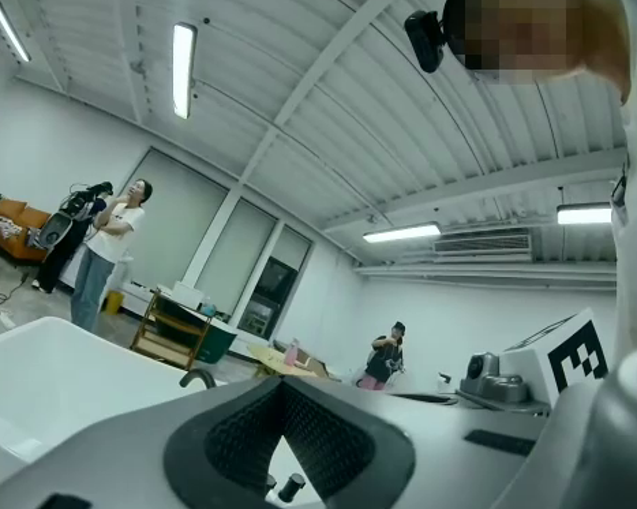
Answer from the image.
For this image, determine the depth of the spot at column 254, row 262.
3.45 m

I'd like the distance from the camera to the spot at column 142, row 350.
1.44 m

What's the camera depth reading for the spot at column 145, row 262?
2.41 m

